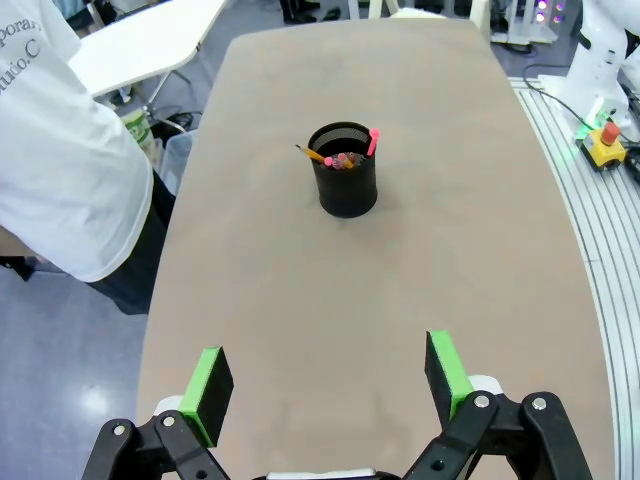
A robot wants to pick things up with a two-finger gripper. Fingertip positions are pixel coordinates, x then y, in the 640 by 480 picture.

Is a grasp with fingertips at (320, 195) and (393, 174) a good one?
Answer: No

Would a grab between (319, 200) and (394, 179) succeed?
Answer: No

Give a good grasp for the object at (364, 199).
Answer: [[311, 178], [380, 158]]

